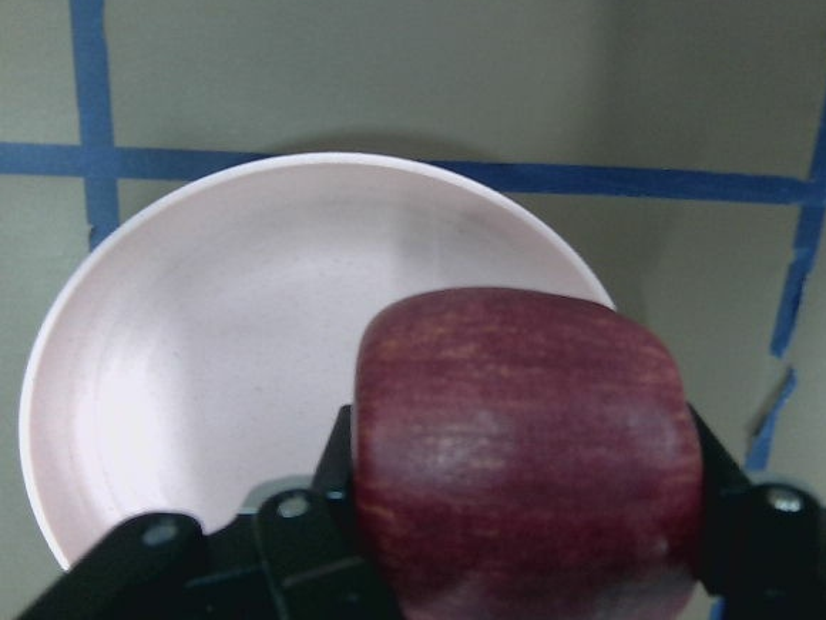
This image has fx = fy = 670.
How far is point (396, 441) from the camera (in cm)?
12.3
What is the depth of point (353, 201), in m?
0.203
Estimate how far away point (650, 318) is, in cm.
23.9
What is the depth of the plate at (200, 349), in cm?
20.1
